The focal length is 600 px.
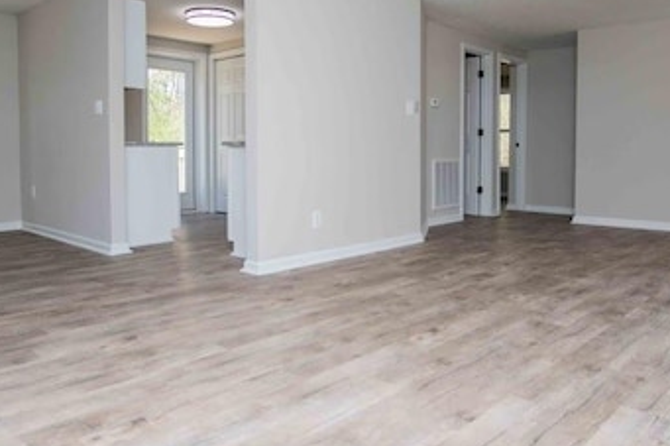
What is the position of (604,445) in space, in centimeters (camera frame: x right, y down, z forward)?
(82, 67, 186)

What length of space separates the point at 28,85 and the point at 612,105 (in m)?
6.34

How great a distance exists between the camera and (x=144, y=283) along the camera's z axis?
13.1 ft

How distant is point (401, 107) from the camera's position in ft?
17.6

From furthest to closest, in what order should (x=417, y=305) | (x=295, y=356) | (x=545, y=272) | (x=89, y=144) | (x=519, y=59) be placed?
(x=519, y=59) → (x=89, y=144) → (x=545, y=272) → (x=417, y=305) → (x=295, y=356)

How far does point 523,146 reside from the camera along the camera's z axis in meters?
8.32

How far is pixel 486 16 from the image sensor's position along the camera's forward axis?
20.4 feet

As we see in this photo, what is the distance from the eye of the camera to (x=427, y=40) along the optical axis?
21.1 ft

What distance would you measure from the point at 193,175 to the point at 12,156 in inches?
86.8

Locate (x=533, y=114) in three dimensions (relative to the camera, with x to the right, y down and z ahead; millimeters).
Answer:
(2764, -1518, 8239)

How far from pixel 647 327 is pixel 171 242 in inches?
160

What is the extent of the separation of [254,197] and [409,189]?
185cm

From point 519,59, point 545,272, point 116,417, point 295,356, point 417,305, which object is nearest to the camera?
point 116,417

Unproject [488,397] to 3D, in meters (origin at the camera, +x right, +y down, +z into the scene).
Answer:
(0.55, 0.62, 2.19)

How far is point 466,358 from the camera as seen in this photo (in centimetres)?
259

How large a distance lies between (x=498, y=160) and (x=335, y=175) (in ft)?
11.9

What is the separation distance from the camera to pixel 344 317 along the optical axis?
3204mm

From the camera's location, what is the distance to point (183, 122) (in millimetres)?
7702

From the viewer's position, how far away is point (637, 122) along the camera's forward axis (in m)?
6.52

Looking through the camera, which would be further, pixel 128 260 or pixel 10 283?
pixel 128 260

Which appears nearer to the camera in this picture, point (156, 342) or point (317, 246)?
point (156, 342)

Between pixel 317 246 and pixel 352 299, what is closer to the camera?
pixel 352 299

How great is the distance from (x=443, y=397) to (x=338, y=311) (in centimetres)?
118
